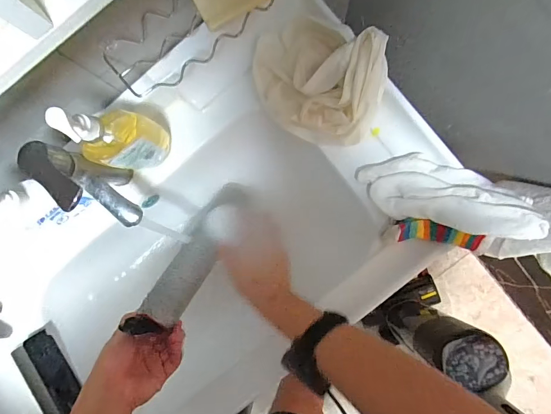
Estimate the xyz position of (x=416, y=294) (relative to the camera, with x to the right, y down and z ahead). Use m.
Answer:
(0.493, 0.305, 1.270)

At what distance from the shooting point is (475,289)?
131.1 centimetres

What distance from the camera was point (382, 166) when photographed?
0.537m

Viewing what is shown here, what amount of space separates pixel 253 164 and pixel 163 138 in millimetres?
181

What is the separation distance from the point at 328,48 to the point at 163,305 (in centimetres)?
44.5

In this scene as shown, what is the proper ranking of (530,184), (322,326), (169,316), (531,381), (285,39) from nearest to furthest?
(322,326)
(169,316)
(285,39)
(530,184)
(531,381)

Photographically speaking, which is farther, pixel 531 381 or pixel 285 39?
pixel 531 381

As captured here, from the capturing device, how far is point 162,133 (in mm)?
545

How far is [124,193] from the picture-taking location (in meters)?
0.576

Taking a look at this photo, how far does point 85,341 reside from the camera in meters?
0.620

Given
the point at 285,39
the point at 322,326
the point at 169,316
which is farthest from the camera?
the point at 285,39

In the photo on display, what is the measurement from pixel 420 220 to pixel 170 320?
0.376 m

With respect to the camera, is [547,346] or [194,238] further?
[547,346]

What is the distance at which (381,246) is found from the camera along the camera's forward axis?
545 mm

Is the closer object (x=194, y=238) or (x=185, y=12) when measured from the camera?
(x=185, y=12)

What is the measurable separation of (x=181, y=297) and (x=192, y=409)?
22.0cm

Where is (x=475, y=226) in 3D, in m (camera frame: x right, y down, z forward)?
(0.270, 0.026, 0.492)

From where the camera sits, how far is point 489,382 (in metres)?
0.637

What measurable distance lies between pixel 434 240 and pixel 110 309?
54.5cm

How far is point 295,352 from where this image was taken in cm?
46.6

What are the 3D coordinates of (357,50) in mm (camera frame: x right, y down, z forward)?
(111, -210, 491)

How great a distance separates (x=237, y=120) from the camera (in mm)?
606

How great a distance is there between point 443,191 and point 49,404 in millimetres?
688
